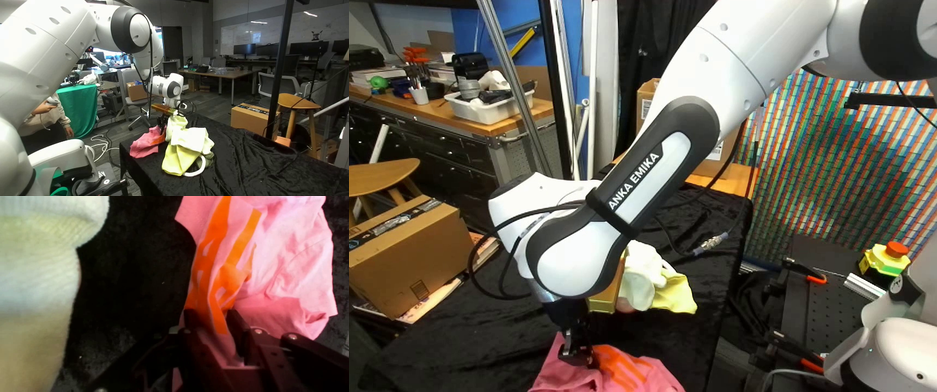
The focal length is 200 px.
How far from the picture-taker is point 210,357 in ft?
0.31

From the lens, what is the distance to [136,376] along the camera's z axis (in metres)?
0.09

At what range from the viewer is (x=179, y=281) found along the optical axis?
0.20 metres

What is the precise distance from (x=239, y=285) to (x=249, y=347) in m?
0.05

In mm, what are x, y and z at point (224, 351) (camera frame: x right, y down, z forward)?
(35, 41, 144)

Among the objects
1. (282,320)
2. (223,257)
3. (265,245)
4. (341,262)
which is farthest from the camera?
(341,262)

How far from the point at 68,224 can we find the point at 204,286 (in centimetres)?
9.3

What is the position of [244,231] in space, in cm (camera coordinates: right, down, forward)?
(5.0, -4.7, 14.8)

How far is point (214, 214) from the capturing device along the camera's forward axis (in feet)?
0.51

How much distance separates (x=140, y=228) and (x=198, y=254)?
2.77 inches

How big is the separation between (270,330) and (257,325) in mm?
11

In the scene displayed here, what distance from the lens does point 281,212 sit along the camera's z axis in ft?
0.63

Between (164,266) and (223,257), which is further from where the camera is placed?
(164,266)

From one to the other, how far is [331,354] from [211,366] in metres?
0.07

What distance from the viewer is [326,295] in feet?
0.71

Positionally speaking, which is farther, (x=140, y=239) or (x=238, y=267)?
(x=140, y=239)

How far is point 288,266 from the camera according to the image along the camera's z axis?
8.25 inches

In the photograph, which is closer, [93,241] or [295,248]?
[93,241]

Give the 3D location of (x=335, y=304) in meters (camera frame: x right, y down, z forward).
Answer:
(0.184, 0.011, 0.230)

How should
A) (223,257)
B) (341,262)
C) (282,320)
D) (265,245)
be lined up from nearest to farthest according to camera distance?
(223,257) < (282,320) < (265,245) < (341,262)

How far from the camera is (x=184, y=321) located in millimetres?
152

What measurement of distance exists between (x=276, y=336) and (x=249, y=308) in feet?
0.11

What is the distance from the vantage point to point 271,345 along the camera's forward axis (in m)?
0.11
